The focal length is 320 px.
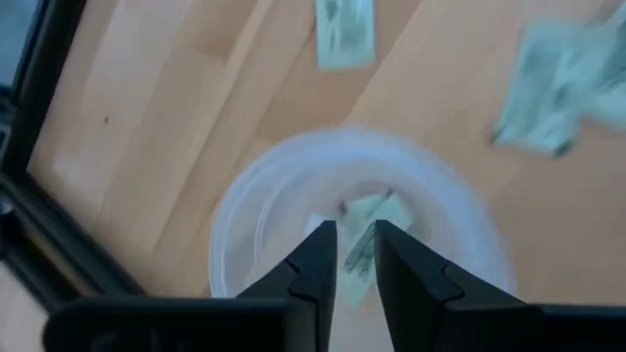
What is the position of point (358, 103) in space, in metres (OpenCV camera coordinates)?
(0.025, -0.045, 0.189)

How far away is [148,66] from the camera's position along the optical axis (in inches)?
9.44

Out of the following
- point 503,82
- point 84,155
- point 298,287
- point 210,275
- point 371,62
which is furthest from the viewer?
point 84,155

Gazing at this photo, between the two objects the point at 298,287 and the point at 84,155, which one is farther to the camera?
the point at 84,155

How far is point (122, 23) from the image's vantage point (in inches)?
9.67

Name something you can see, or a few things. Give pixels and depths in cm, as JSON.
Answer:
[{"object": "cup", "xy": [292, 196], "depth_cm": 20.5}]

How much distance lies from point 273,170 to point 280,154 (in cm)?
1.2

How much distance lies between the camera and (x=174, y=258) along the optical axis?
0.243 m

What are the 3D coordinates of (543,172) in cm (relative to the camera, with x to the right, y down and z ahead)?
(11.6, -0.3, 16.0)

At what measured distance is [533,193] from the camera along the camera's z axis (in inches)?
6.37

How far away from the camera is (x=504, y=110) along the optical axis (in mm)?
164

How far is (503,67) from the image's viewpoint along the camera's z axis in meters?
0.163

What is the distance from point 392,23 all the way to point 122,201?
0.793ft

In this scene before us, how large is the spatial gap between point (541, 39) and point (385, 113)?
83 millimetres

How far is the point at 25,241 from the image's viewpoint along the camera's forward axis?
0.285 meters

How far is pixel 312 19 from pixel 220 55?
0.069 meters

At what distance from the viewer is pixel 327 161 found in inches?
7.74

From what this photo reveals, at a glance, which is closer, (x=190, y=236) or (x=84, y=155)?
(x=190, y=236)
